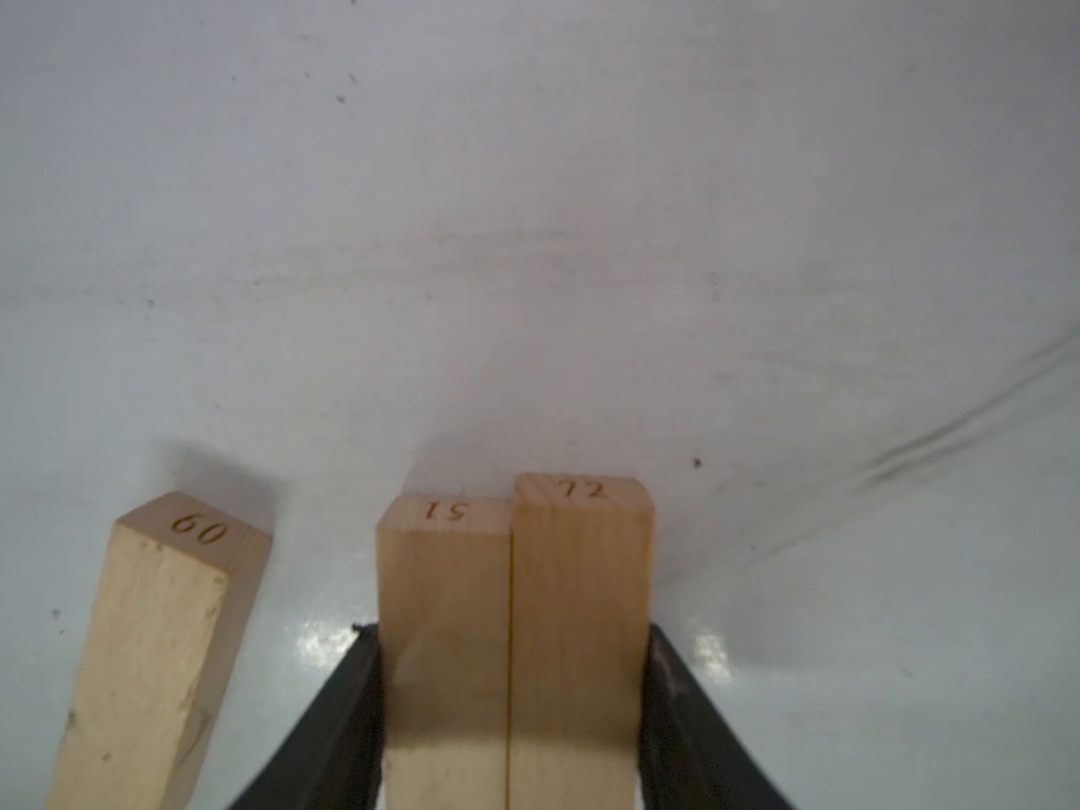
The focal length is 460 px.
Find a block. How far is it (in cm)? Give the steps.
Location: (584, 519)
Opposite edges: (512, 647), (646, 649)
Span in pixels = √((646 - 512)² + (649 - 647)²) = 134 px
Physical span ≈ 2.4 cm
Distance from the camera = focal length · physical span / span in pixels = 460 · 2.4 / 134 = 8.2 cm
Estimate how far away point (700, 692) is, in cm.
7.3
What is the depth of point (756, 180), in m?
0.081
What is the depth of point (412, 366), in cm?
9.2
